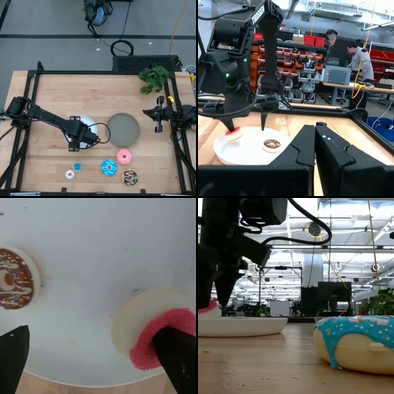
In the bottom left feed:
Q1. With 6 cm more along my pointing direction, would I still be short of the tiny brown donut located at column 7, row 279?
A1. no

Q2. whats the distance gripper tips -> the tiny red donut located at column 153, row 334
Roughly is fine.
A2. 4 cm

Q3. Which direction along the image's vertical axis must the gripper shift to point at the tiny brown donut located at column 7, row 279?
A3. up

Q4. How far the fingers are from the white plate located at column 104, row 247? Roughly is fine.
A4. 5 cm

